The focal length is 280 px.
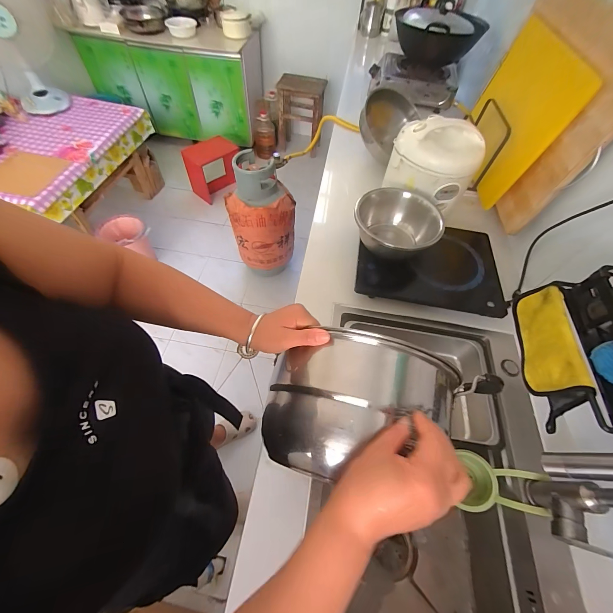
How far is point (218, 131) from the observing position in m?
2.233

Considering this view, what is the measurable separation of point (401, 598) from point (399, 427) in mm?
558

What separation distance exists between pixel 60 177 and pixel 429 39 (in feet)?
5.642

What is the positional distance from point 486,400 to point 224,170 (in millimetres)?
2096

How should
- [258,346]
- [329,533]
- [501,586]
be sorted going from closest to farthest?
[329,533] → [258,346] → [501,586]

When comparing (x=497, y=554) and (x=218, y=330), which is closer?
(x=218, y=330)

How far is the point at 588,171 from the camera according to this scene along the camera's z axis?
620 millimetres

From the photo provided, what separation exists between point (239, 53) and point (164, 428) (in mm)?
2316

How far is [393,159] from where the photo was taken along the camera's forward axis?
0.807 meters

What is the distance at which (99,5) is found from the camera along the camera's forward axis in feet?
5.786

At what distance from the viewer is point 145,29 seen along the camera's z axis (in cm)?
181.6

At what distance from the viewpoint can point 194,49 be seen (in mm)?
1869

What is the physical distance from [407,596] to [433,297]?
63.4cm

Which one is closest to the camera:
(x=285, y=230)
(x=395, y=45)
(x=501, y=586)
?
(x=501, y=586)

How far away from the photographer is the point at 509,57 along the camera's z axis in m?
0.902

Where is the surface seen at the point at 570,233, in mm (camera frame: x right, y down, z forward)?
(611, -169, 656)

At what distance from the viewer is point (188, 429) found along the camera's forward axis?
407mm

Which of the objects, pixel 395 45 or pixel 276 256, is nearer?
pixel 276 256

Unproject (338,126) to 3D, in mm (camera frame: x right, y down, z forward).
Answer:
(136, -775, 1223)

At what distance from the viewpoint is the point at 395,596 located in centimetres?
58.0

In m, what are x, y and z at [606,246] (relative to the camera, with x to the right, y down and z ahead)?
(0.629, -0.126, 0.593)

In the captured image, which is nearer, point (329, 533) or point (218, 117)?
point (329, 533)

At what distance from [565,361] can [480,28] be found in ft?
4.666
